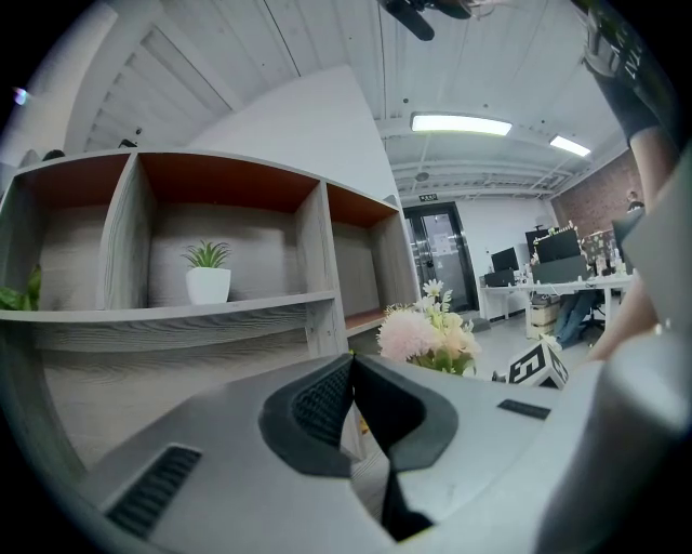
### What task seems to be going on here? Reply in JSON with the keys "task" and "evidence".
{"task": "Possibly handling or arranging items around a shelf with a gripper; the exact task is unclear", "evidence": "A gripper is in front of a shelf unit holding a potted plant, with flowers nearby and a person's arm at the right"}

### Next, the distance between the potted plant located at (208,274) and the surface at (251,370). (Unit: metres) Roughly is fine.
0.2 m

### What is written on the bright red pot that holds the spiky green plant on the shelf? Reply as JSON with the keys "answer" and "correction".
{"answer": null, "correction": "The pot holding the spiky green plant is white, not red, and no writing can be seen on it."}

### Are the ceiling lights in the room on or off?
The ceiling lights are on.

